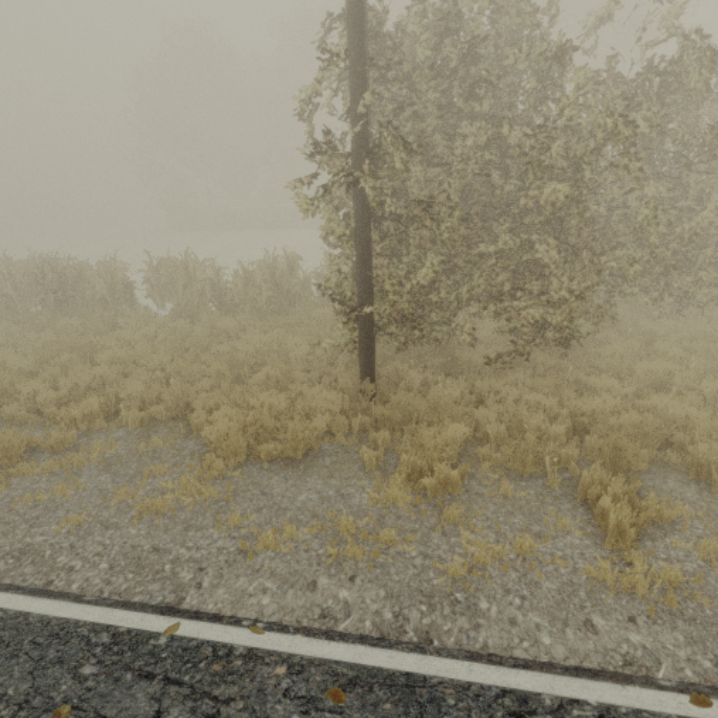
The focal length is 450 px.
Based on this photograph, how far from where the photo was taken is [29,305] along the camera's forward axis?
1502 centimetres

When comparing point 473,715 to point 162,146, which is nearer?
point 473,715

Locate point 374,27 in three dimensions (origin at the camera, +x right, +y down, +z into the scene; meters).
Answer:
(0.26, -5.95, 8.54)

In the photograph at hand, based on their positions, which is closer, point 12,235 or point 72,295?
point 72,295

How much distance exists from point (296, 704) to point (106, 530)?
3.30 meters

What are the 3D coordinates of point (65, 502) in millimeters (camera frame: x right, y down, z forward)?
(-3881, 1898, 5710)

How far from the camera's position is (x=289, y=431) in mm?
6291

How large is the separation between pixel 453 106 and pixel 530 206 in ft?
8.89

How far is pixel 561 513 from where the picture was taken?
208 inches

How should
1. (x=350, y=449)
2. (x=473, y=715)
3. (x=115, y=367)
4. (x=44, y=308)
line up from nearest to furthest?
(x=473, y=715)
(x=350, y=449)
(x=115, y=367)
(x=44, y=308)

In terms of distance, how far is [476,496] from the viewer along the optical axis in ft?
18.4

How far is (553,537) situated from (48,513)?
20.0 ft

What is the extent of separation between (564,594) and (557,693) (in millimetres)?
1113

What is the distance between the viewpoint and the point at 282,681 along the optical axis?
3346 millimetres

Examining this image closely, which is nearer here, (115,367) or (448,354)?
(448,354)

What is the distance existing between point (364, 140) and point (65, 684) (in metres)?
7.06

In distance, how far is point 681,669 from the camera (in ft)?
11.6

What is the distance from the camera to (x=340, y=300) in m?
8.42

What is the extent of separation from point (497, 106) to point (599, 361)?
5.06 m

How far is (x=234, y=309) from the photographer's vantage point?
43.0 feet

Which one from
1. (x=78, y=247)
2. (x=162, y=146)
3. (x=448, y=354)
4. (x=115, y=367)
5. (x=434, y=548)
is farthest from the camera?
(x=162, y=146)

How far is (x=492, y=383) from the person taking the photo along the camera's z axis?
797 centimetres

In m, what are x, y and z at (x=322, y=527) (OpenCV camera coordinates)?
(-0.43, 1.93, 5.05)
